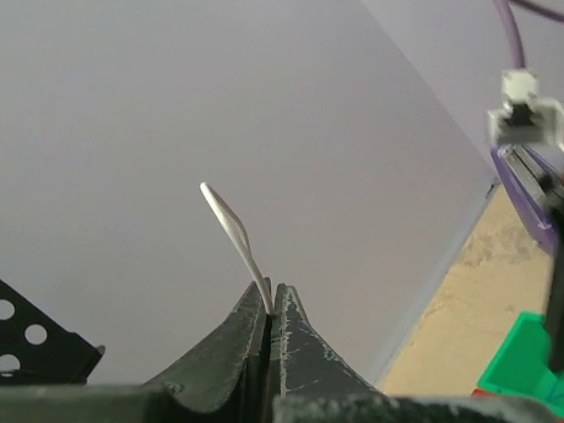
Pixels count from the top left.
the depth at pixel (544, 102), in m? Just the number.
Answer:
0.284
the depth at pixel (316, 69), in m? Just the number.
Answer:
0.881
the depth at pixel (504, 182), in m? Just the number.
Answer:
0.754
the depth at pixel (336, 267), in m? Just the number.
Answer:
0.858
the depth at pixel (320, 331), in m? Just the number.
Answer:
0.831
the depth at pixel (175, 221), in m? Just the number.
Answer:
0.741
